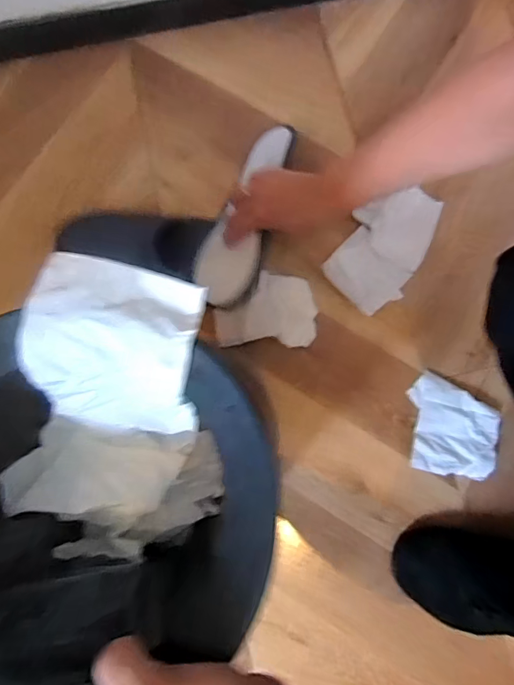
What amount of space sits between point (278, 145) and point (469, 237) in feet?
0.993

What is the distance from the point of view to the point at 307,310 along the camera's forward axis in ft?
1.893

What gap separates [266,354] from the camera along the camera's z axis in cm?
57.0

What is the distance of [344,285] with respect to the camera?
585 mm

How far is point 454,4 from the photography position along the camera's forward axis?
66.8 cm

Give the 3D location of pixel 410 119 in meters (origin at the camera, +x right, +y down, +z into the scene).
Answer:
(0.135, -0.197, 0.351)

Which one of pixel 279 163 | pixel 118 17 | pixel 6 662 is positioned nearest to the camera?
pixel 6 662

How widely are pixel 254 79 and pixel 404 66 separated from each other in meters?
0.249

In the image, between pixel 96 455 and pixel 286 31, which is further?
pixel 286 31

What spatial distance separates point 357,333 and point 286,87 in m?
0.401

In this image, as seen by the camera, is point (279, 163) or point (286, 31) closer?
point (279, 163)

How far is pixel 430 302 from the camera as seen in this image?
1.931ft

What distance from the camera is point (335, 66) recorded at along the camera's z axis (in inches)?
25.13

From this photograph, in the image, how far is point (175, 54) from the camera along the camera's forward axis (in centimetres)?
63.5

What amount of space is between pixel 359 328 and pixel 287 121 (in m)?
0.339

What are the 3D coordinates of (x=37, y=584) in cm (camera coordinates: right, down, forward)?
(-15.4, 16.9, 31.1)

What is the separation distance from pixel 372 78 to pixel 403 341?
16.89 inches

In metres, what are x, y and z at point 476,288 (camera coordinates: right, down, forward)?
(0.314, -0.079, 0.585)

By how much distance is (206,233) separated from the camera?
58.9cm

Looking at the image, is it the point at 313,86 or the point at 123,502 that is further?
the point at 313,86

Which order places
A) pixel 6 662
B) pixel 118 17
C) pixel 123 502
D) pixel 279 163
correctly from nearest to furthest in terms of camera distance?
1. pixel 6 662
2. pixel 123 502
3. pixel 279 163
4. pixel 118 17

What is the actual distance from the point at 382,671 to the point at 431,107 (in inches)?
25.21

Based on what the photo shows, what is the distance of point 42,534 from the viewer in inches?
14.30
